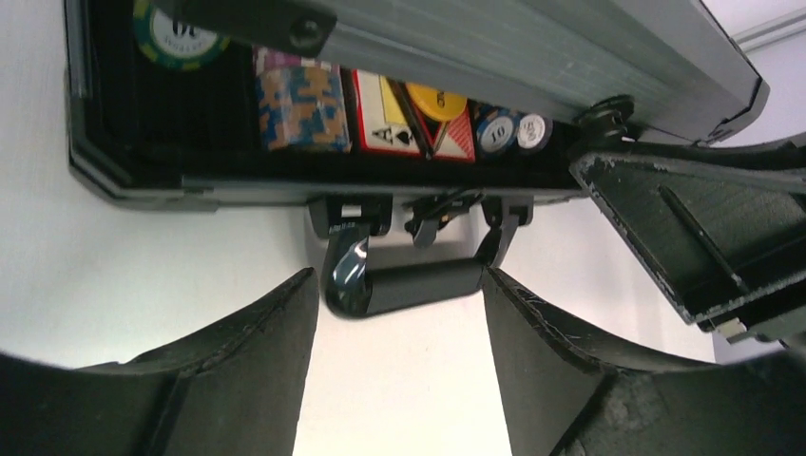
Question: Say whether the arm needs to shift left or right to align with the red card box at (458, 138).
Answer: Looks like right.

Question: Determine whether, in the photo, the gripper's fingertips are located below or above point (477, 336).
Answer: In the photo, the gripper's fingertips are above point (477, 336).

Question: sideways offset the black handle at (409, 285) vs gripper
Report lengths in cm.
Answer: From here, 0.4 centimetres to the right.

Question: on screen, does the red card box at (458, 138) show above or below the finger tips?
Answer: The red card box at (458, 138) appears above the finger tips in the image.

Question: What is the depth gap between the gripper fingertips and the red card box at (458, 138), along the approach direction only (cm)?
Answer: 11.5 centimetres or so.

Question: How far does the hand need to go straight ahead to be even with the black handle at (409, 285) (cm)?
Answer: About 4.1 centimetres.

